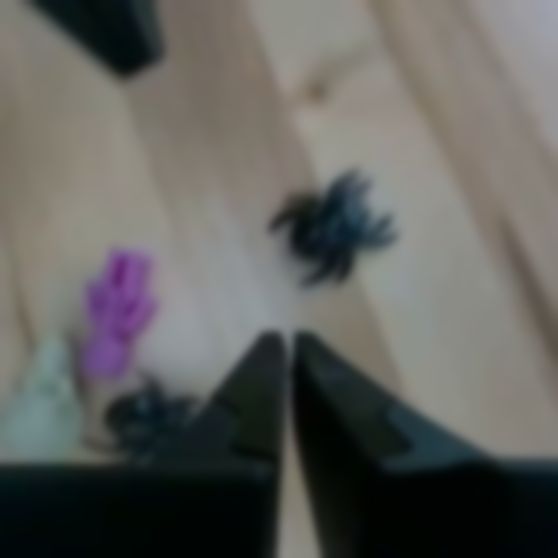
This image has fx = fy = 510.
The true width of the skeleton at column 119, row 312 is 1.7 centimetres.
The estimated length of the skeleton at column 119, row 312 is 3.4 centimetres.
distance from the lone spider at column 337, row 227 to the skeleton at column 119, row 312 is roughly 6.1 centimetres
